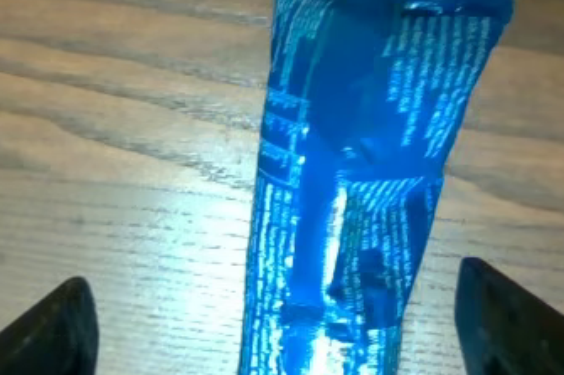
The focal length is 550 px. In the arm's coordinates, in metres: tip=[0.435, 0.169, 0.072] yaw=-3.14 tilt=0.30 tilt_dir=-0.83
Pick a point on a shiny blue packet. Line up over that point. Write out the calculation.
Shiny blue packet: pixel (388, 34)
Where the gripper would land: (293, 231)
Gap right in the picture: about 0.020 m
Gap up in the picture: about 0.047 m
Picture right, in the arm's axes = (cos(yaw), sin(yaw)) = (cos(-3.14), sin(-3.14)) = (-1.000, -0.002)
Picture up, in the arm's axes = (-sin(yaw), cos(yaw)) = (0.002, -1.000)
Move = gap right * picture right + gap up * picture up = 0.020 * (-1.000, -0.002) + 0.047 * (0.002, -1.000) = (-0.020, -0.047) m
Goal = tip + move = (0.435, 0.169) + (-0.020, -0.047) = (0.415, 0.122) m
Distance to move = sqrt((-0.020)^2 + (-0.047)^2) = 0.051 m
Lined up already (within 0.02 m)? 0.051 >= 0.02, so no
